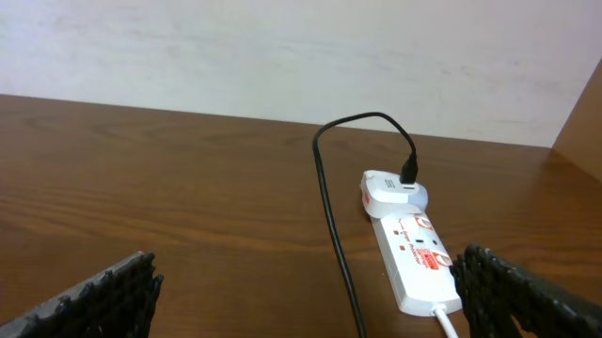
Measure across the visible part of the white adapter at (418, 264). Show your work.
Actual span ≈ 15.7 cm
Endpoints: (387, 173), (435, 314)
Span in pixels = √((435 - 387)² + (314 - 173)²) = 149 px
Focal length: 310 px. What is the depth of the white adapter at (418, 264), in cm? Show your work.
Distance from the camera = focal length · actual span / span in pixels = 310 · 15.7 / 149 = 32.7 cm
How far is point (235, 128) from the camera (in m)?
0.570
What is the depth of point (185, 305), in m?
0.258
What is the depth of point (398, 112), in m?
0.619
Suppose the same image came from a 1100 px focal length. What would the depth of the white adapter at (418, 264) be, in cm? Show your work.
Distance from the camera = focal length · actual span / span in pixels = 1100 · 15.7 / 149 = 115.9 cm
